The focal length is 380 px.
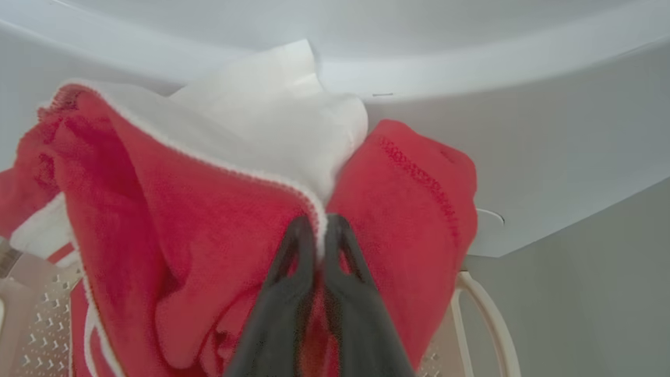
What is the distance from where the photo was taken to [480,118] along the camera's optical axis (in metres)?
0.20

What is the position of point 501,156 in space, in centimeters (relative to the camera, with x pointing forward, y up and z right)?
(24.2, 2.0, 10.4)

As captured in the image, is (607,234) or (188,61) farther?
(607,234)

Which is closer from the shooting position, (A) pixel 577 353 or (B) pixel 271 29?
(B) pixel 271 29

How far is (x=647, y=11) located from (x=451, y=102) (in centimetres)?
8.6

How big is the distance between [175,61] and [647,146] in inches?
10.88

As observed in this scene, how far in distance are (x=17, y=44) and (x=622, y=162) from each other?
348mm

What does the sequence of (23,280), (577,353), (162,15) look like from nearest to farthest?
(162,15), (23,280), (577,353)

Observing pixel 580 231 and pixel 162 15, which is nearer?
pixel 162 15

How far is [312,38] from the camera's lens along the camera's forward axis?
176mm

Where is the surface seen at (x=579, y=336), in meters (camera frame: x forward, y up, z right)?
(0.452, -0.170, 0.281)

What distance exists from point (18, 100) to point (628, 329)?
25.08 inches

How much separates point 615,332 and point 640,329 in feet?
0.14

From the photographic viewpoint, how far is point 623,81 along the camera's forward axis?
0.583 feet

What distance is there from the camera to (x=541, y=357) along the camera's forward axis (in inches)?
16.83

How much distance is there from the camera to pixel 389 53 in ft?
0.60

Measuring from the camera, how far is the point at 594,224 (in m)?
0.53

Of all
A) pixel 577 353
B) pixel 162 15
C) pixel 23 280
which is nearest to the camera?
pixel 162 15

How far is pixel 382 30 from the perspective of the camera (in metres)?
0.17

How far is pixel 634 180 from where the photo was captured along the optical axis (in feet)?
0.91

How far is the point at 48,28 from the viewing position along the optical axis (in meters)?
0.15

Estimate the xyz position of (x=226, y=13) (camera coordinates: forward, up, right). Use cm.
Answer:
(16.2, 7.9, -4.9)

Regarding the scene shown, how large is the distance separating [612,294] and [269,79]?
0.53 m
